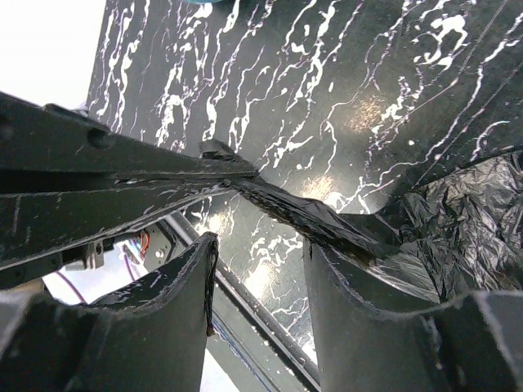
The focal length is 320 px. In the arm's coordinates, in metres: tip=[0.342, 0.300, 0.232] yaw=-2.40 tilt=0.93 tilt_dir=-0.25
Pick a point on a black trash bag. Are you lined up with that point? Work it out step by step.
Black trash bag: at (444, 241)
Where the gripper would land if lowered straight down: (391, 194)
Gap right in the picture ≈ 0.050 m
Gap up in the picture ≈ -0.042 m
Picture right, in the arm's axes = (cos(yaw), sin(yaw)) = (cos(-2.40), sin(-2.40)) = (-0.737, -0.675)
Picture up, in the arm's axes = (-sin(yaw), cos(yaw)) = (0.675, -0.737)
Move = gap right × picture right + gap up × picture up = 0.050 × (-0.737, -0.675) + (-0.042) × (0.675, -0.737) = (-0.065, -0.003) m
Target = tip + move = (0.342, 0.300) + (-0.065, -0.003) = (0.277, 0.297) m
Length of the move = √((-0.065)² + (-0.003)²) = 0.065 m
Lined up (within 0.02 m)? 0.065 ≥ 0.02, so no
